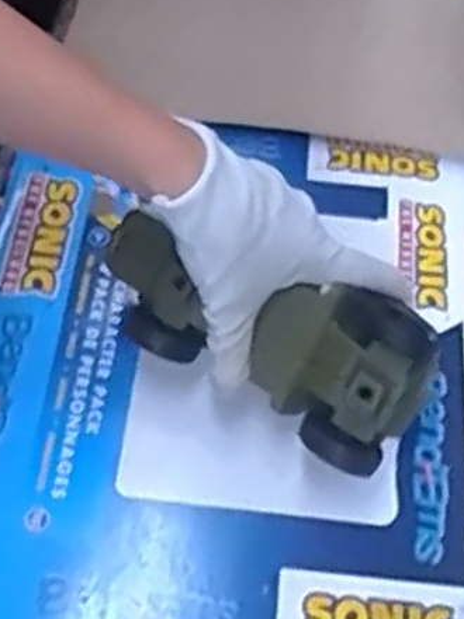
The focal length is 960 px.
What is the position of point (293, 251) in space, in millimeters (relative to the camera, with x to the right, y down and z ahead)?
(32, -31, 510)

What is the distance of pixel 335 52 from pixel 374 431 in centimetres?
36.7

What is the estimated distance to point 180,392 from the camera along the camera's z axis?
0.573m

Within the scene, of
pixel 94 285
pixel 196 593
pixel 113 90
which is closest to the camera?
pixel 113 90

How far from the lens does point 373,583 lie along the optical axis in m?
0.527

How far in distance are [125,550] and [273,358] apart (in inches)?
4.91

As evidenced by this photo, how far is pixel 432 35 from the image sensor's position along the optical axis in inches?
28.75

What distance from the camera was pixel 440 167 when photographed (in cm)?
64.4

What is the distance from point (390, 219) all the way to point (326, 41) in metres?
0.213

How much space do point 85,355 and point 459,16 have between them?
39.8 cm

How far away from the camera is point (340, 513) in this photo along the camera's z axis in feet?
1.789

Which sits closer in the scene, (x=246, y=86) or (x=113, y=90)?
(x=113, y=90)

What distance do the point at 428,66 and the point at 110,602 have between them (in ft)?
1.465

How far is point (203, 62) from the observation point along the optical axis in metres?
0.792

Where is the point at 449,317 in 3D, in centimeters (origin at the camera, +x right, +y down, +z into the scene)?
(13.5, 0.4, 60.2)

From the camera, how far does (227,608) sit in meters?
0.522

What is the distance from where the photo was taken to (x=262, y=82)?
782 millimetres

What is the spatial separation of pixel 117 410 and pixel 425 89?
0.349 metres

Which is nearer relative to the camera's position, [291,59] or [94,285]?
[94,285]

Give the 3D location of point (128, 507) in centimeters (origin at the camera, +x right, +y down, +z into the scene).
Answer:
(-5.5, 10.3, 54.2)

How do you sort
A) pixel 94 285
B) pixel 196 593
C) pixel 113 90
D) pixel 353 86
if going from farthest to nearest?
1. pixel 353 86
2. pixel 94 285
3. pixel 196 593
4. pixel 113 90

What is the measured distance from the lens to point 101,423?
1.843ft
